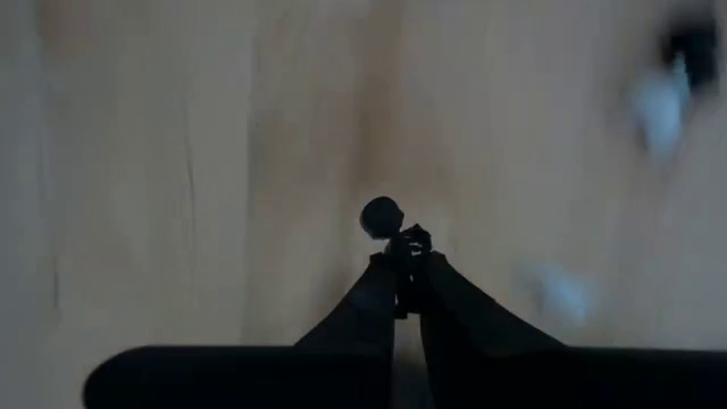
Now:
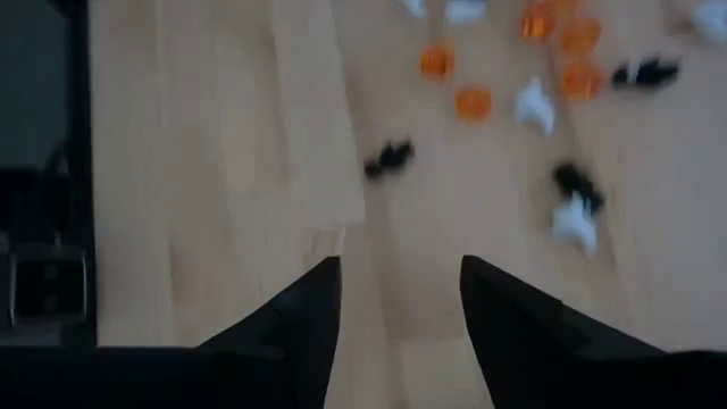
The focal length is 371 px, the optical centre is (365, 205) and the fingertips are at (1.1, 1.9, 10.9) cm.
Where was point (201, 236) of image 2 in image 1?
out of view
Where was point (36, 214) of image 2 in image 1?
out of view
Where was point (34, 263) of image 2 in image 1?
out of view
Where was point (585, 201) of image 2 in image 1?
[687, 72]
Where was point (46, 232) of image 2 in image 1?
out of view
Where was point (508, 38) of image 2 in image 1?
out of view
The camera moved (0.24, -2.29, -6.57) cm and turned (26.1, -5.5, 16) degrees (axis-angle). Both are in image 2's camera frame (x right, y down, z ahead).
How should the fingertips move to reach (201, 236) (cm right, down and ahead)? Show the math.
Same point in image 1: out of view, so can't triangulate
Estimated depth ≈ 24.7 cm
Right of the camera = (x - centre x) · depth / focal length = (201 - 365) · 24.7 / 371 = -10.9 cm
Down from the camera = (y - centre y) · depth / focal length = (236 - 205) · 24.7 / 371 = 2.1 cm
From the fingertips = (right, down, depth) - fingertips = (-10.9, 2.1, 24.7) - (1.1, 1.9, 10.9) = (-12.0, 0.2, 13.8) cm
If I closed now, would that point be between the fingertips? no
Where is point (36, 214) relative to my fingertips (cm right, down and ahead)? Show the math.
Same point in image 1: out of view, so can't triangulate
Estimated depth ≈ 24.5 cm
Right of the camera ≈ -22.0 cm
Down from the camera ≈ 0.5 cm
From the fingertips = (right, down, depth) - fingertips = (-22.0, 0.5, 24.5) - (1.1, 1.9, 10.9) = (-23.1, -1.4, 13.6) cm
If I closed now, would that point be between the fingertips? no
